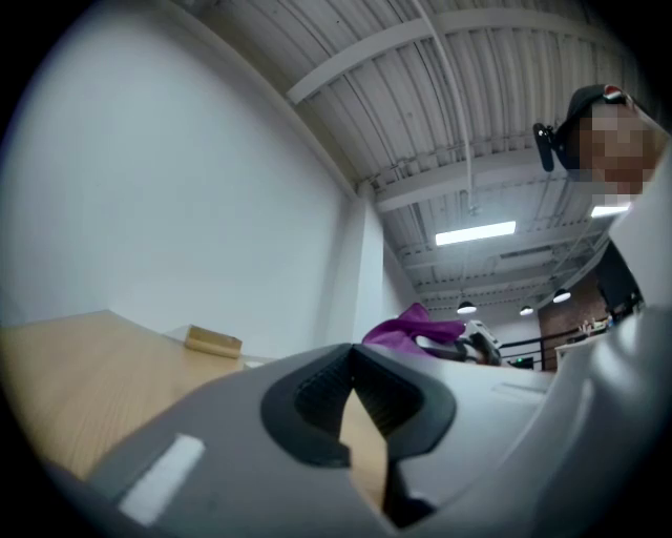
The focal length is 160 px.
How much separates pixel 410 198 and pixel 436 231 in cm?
120.7

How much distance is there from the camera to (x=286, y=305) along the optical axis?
37.24 inches

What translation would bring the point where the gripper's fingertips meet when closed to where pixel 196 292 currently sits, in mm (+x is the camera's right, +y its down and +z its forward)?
(-651, 60, 434)

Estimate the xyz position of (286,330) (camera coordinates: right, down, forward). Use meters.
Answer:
(-0.351, 0.397, 0.912)

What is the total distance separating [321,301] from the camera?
3.997ft

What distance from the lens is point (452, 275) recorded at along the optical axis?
3.727 meters

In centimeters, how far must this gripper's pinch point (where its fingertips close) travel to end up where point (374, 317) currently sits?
139.2

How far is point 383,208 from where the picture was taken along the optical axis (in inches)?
76.61

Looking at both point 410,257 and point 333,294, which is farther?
point 410,257

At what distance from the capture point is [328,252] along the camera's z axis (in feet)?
4.492

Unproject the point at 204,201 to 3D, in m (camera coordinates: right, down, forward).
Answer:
(-0.683, -0.326, 0.595)

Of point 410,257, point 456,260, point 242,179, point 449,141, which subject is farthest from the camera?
point 410,257

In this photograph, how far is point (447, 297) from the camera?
432.3 centimetres

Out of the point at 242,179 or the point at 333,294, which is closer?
the point at 242,179

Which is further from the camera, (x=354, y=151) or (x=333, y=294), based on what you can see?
(x=354, y=151)

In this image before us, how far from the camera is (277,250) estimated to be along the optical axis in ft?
3.121

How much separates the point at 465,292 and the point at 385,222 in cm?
331.0

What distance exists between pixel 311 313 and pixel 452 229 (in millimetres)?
2715

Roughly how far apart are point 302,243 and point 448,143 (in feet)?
6.290

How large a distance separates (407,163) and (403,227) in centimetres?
119.8

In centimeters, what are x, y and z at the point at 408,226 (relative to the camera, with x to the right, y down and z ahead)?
(116.0, -71.1, 257.8)

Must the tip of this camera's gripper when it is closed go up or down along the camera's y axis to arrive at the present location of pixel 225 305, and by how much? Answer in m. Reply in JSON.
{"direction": "down", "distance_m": 0.131}

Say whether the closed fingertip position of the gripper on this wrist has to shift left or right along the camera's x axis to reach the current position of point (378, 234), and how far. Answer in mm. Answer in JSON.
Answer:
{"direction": "right", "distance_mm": 426}

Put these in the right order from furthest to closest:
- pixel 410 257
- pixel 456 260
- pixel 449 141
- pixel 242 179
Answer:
pixel 410 257, pixel 456 260, pixel 449 141, pixel 242 179

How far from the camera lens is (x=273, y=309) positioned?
867 mm

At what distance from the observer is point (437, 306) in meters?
4.447

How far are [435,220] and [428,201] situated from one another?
0.431 metres
